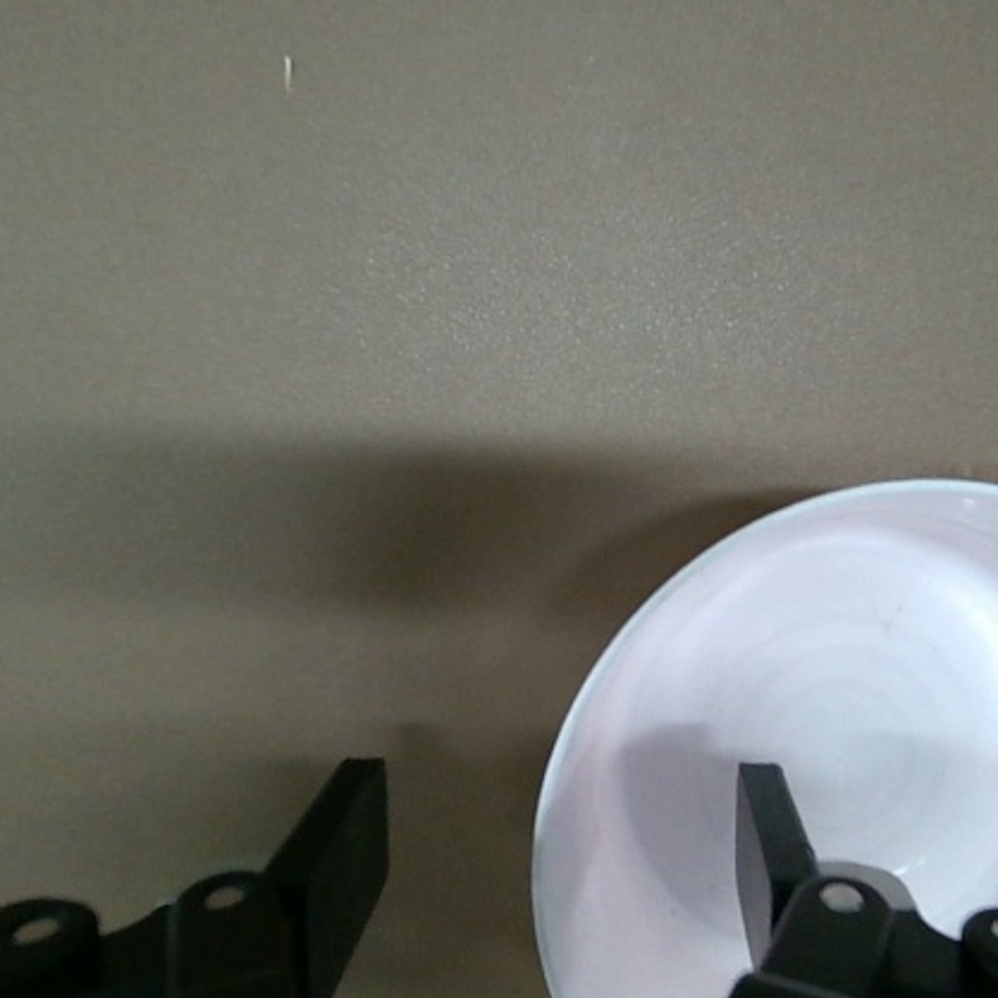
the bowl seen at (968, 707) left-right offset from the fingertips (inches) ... right: 3
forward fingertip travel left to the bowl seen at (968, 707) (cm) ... 2
